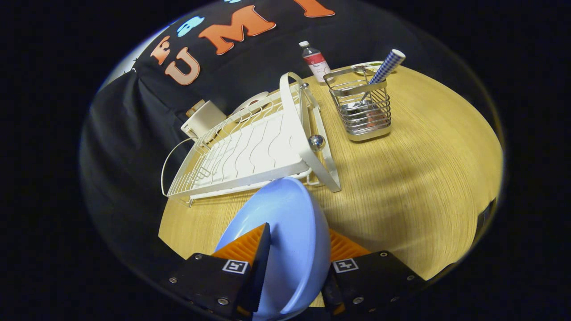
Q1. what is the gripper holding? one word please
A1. plate

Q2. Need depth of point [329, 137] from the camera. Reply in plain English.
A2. Around 234 millimetres.

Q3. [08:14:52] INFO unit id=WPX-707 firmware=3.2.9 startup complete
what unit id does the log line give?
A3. WPX-707

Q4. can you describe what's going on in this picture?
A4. a fisheye view shows a light wooden table with a white rack, a wire basket and a bottle with a red label on it. a gripper with orange and black fingers is at the bottom of the view. dark cloth hangs behind the table, with colourful letters on it.

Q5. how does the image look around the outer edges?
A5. black, with a round fisheye border

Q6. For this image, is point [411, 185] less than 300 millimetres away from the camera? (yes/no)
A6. Yes.

